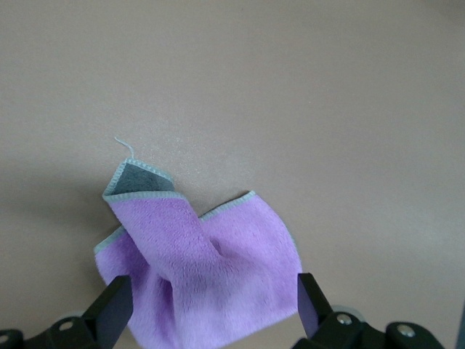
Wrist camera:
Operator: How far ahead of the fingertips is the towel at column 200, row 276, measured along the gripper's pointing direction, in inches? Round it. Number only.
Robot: 2
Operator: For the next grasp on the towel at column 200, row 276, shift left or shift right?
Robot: left
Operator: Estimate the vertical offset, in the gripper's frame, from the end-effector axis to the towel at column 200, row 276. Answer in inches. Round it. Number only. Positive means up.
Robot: -1
